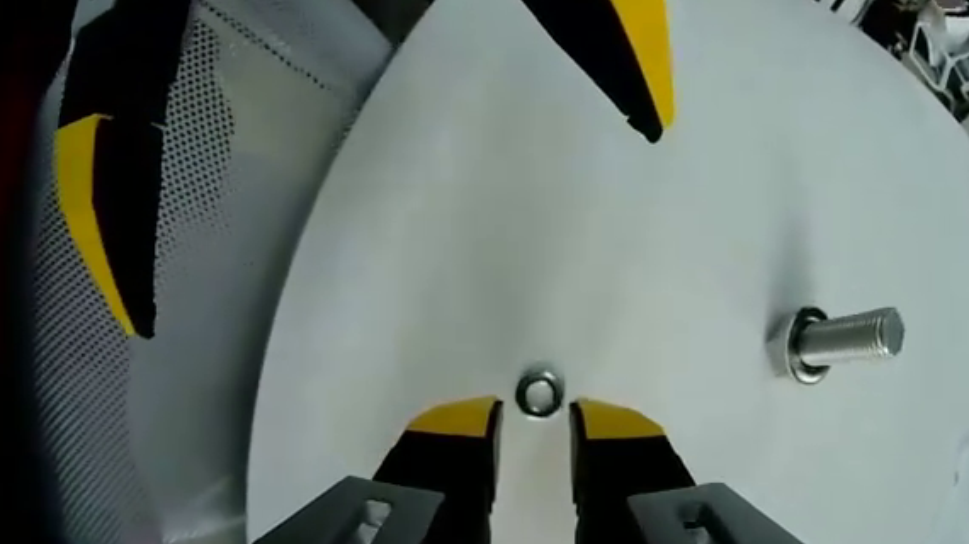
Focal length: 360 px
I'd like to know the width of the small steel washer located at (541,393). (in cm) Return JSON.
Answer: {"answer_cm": 2}
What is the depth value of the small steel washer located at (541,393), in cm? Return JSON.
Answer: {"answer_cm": 13}
